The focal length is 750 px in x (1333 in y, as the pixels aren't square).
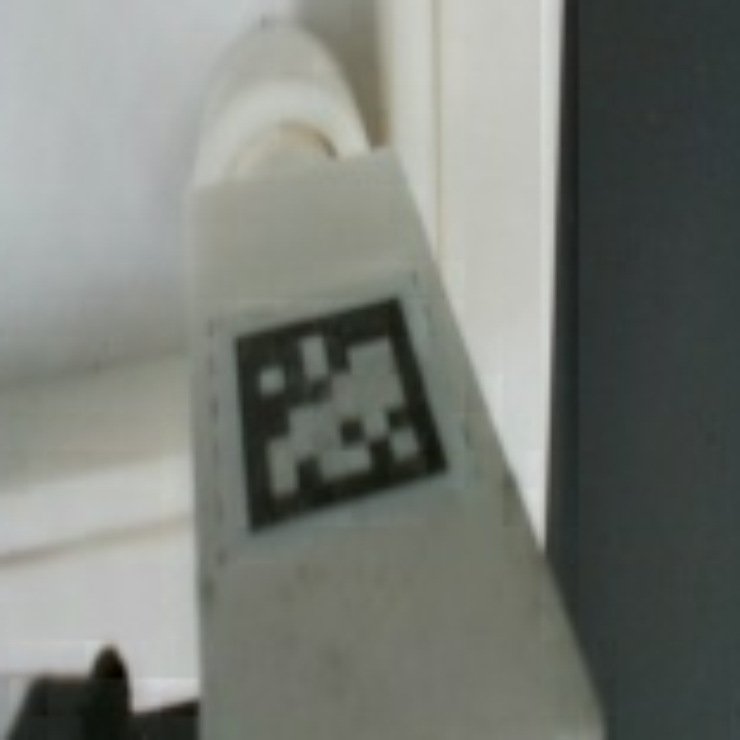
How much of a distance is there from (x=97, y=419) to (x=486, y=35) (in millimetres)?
81

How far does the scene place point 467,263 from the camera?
129 millimetres

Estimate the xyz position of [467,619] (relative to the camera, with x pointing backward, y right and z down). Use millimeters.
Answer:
(-64, 8, 12)

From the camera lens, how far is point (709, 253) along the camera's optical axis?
0.168m

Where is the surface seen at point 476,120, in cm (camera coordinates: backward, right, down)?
(-12.4, 1.8, -2.3)

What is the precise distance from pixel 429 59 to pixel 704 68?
0.239ft

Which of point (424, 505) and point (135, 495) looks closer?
point (424, 505)

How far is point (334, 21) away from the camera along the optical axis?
0.143m

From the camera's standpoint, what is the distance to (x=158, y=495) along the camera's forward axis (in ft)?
0.437

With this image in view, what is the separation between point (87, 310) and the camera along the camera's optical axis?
0.493 feet

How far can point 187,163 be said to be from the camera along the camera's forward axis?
0.480ft

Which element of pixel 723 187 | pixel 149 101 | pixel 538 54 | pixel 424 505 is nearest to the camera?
pixel 424 505

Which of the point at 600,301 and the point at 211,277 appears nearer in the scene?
the point at 211,277

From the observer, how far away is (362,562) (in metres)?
0.068

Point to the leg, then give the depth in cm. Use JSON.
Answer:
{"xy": [372, 471], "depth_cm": 7.5}

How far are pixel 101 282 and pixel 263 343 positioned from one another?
0.245 feet

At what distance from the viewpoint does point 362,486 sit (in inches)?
2.90

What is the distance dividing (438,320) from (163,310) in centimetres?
8.1
